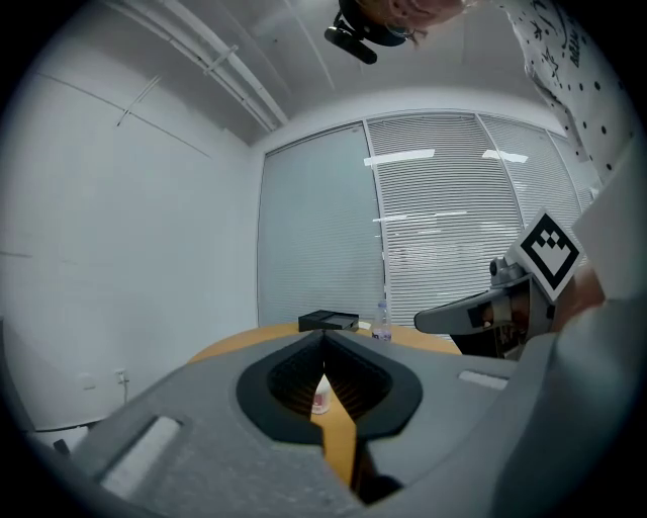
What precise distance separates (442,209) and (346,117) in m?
1.236

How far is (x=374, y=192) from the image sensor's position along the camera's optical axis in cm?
103.2

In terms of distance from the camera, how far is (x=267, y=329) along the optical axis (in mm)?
788

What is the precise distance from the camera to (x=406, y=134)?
37.74 inches

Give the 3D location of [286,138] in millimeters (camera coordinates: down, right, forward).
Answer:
(-1307, -389, 1406)

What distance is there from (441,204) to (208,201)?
183.0 centimetres

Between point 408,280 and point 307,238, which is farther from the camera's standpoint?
point 307,238

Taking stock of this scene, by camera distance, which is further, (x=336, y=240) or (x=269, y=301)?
(x=269, y=301)

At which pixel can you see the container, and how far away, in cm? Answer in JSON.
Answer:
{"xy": [320, 396], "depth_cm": 24.7}

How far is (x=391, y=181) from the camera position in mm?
984

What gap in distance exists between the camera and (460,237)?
78.4cm

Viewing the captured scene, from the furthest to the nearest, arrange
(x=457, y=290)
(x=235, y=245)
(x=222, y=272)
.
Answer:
(x=235, y=245) > (x=222, y=272) > (x=457, y=290)

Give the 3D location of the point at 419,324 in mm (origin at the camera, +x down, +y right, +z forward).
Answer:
(76, 110, 147)

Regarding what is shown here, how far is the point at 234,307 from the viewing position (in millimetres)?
1237

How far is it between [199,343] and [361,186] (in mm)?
1730

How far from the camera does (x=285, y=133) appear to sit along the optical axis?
1.425 metres

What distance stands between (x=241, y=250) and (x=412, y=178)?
1.583 metres

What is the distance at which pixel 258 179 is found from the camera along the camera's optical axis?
1.447 meters
